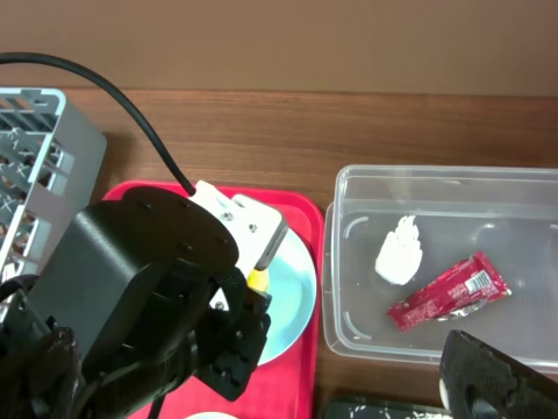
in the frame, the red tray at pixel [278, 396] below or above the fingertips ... below
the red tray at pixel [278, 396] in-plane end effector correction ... right: 1.8 centimeters and down: 28.1 centimeters
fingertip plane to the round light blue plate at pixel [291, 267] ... 31.3 centimeters
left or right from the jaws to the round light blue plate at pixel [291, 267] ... right
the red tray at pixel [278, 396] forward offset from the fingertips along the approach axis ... 21.3 centimeters
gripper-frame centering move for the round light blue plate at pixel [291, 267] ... right: 3.5 centimeters and down: 18.2 centimeters
